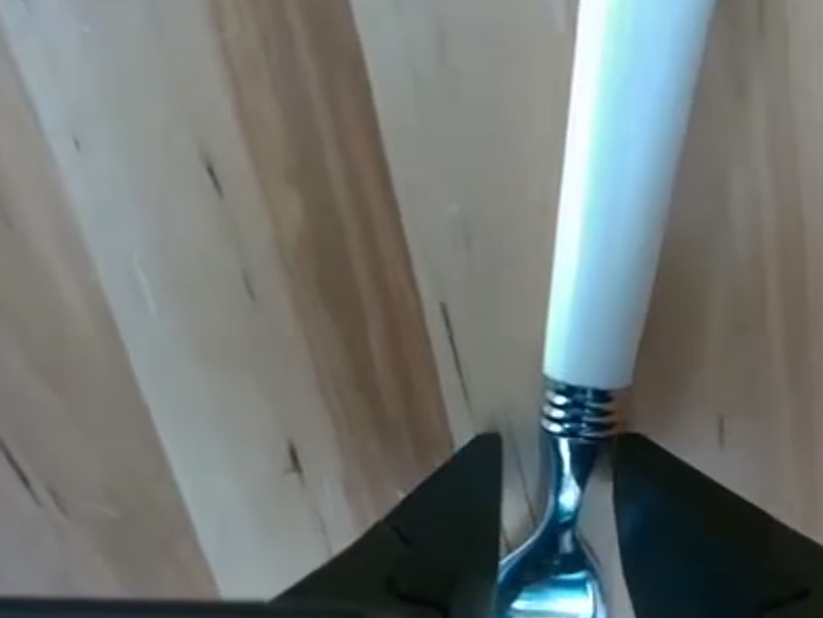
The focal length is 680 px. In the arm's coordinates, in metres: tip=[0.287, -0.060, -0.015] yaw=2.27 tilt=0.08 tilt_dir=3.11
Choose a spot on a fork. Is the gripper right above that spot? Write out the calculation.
Fork: pixel (646, 5)
Spot straight below the gripper: (565, 467)
Error right in the image ≈ 0.006 m
Error up in the image ≈ 0.065 m
Image right, in the arm's axes = (cos(yaw), sin(yaw)) = (cos(2.27), sin(2.27)) = (-0.644, 0.765)
Image up, in the arm's axes = (-sin(yaw), cos(yaw)) = (-0.765, -0.644)
Move = error right × image right + error up × image up = 0.006 × (-0.644, 0.765) + 0.065 × (-0.765, -0.644) = (-0.054, -0.037) m
Goal = tip + move = (0.287, -0.060) + (-0.054, -0.037) = (0.233, -0.097) m
Length of the move = √((-0.054)² + (-0.037)²) = 0.065 m
Lined up (within 0.02 m)? 0.065 ≥ 0.02, so no
